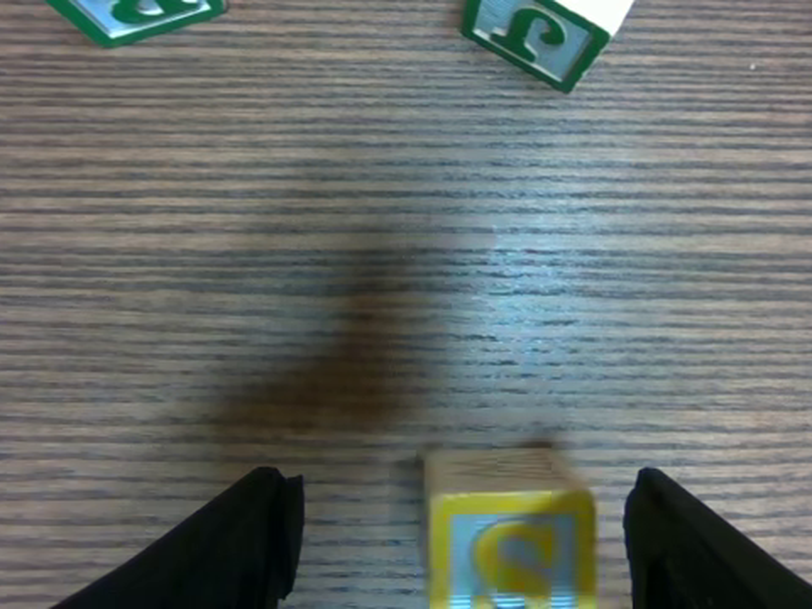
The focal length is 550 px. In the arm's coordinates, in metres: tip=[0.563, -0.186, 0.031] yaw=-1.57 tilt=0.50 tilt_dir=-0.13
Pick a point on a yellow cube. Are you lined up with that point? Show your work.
Yellow cube: at (510, 540)
Where the gripper would land: (439, 500)
Error right in the image ~ 0.012 m
Error up in the image ~ -0.007 m
Image right, in the arm's axes = (cos(yaw), sin(yaw)) = (cos(-1.57), sin(-1.57)) = (0.001, -1.000)
Image up, in the arm's axes = (-sin(yaw), cos(yaw)) = (1.000, 0.001)
Move = error right * image right + error up * image up = 0.012 * (0.001, -1.000) + (-0.007) * (1.000, 0.001) = (-0.007, -0.012) m
Target = tip + move = (0.563, -0.186) + (-0.007, -0.012) = (0.556, -0.198) m
Distance to move = sqrt((-0.007)**2 + (-0.012)**2) = 0.014 m
Lined up (within 0.02 m)? 0.014 < 0.02, so yes
